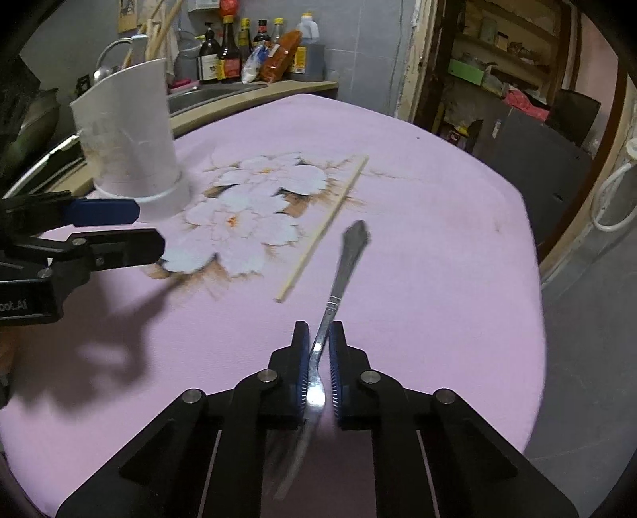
Estimate, in the real 3D scene, the distance from the spot at pixel x=344, y=189 to the spot at pixel x=479, y=342.

16.4 cm

distance the spot at pixel x=289, y=434 and the spot at pixel x=318, y=290

8.1 cm

I'd like the distance from the camera to the spot at pixel x=318, y=290.

14.2 cm

Range to the spot at pixel x=187, y=79?

62.0 cm

Which one is closer to the lens, the spot at pixel x=344, y=189 or the spot at pixel x=391, y=382, in this image?

The spot at pixel x=391, y=382

